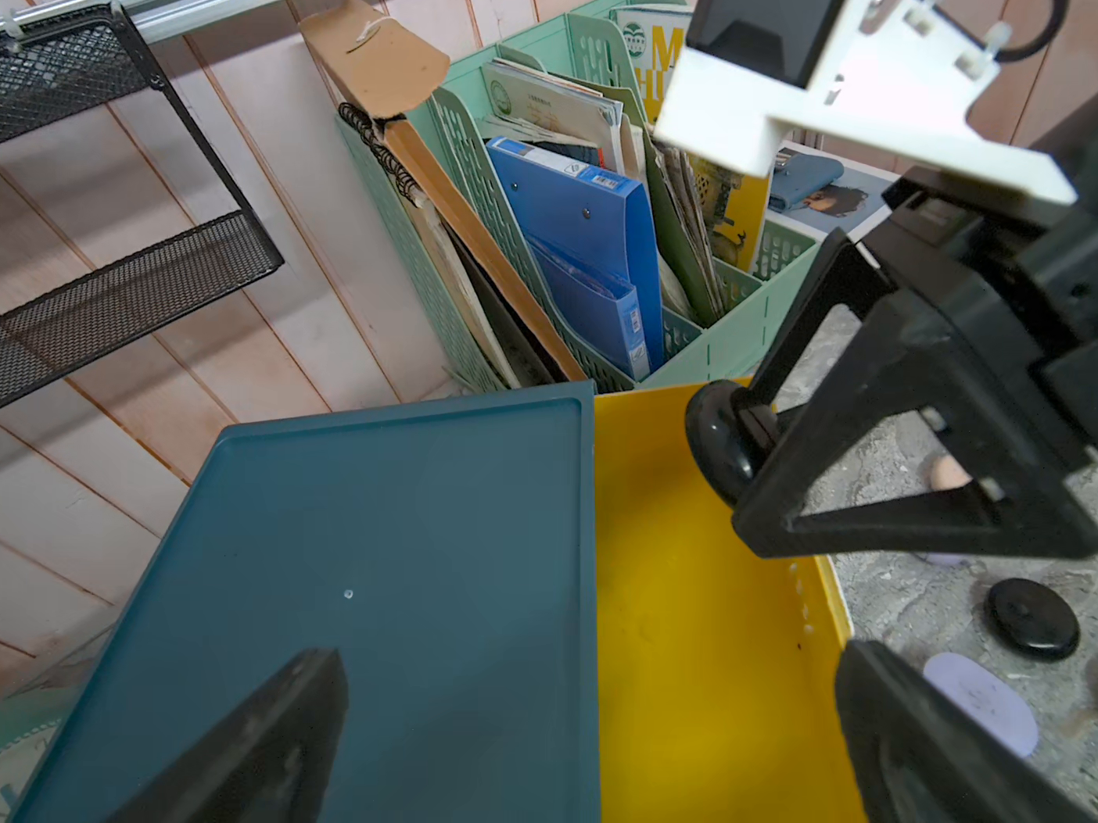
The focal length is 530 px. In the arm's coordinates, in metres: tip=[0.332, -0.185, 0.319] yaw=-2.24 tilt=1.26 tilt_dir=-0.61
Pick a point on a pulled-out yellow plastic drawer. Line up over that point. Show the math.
Pulled-out yellow plastic drawer: pixel (720, 625)
Where the gripper would land: (663, 800)
Offset right in the image ≈ 0.032 m
Offset up in the image ≈ 0.058 m
Image right, in the arm's axes = (cos(yaw), sin(yaw)) = (cos(-2.24), sin(-2.24)) = (-0.620, -0.784)
Image up, in the arm's axes = (-sin(yaw), cos(yaw)) = (0.784, -0.620)
Move = offset right × image right + offset up × image up = 0.032 × (-0.620, -0.784) + 0.058 × (0.784, -0.620) = (0.026, -0.061) m
New position = tip + move = (0.332, -0.185) + (0.026, -0.061) = (0.358, -0.246) m
Distance to move = √(0.026² + (-0.061)²) = 0.066 m
Already lined up (within 0.02 m)? 0.066 ≥ 0.02, so no
